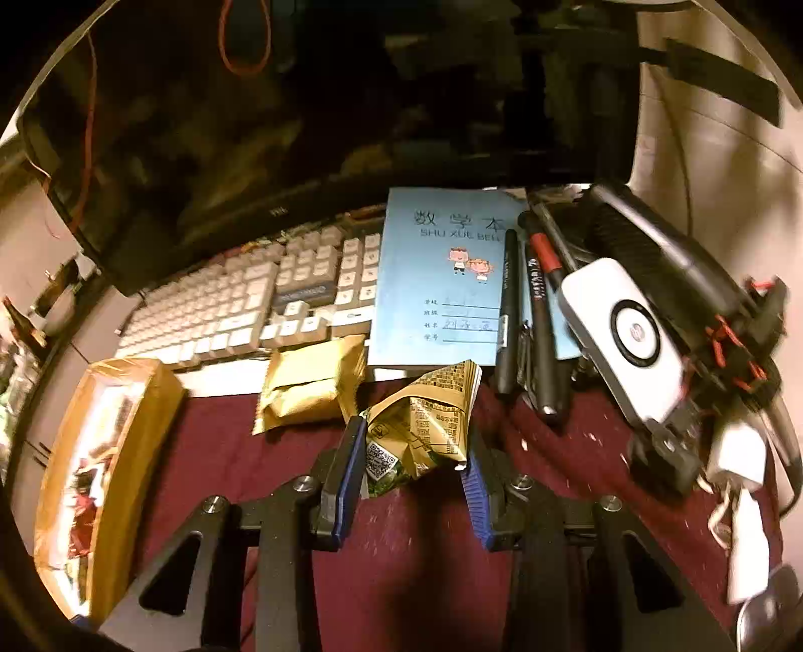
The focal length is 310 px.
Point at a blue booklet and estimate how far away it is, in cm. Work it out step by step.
Position in the image: (441, 259)
Edges: (379, 271), (501, 286)
Apparent span = √((501 - 379)² + (286 - 271)²) = 123 px
Actual span ≈ 8.3 cm
Depth = focal length × actual span / apparent span = 310 × 8.3 / 123 = 20.9 cm
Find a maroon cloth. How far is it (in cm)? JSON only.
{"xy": [411, 580], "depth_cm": 11.5}
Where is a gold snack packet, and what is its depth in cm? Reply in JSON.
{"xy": [310, 383], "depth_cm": 17.1}
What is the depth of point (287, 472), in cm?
16.7
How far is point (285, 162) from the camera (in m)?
0.228
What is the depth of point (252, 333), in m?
0.228
